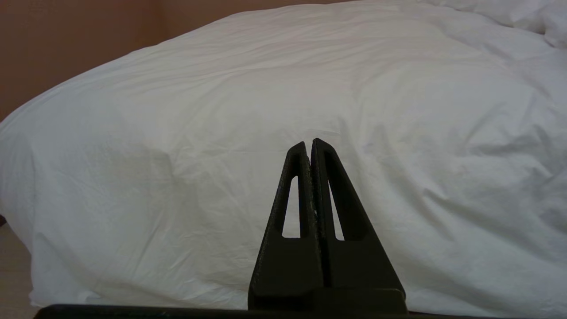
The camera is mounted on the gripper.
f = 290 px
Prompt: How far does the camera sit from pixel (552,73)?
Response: 49.6 centimeters

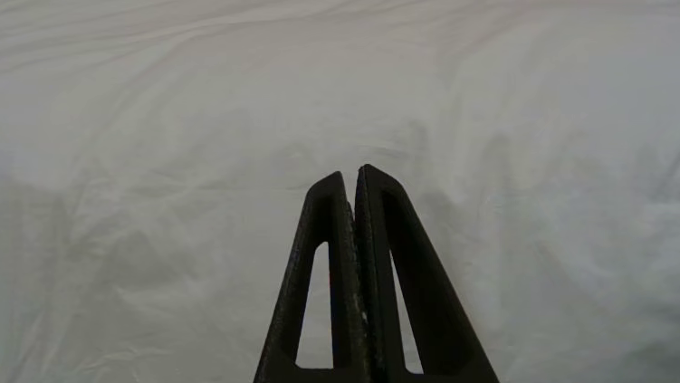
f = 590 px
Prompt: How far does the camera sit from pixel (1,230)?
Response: 46.1 centimeters

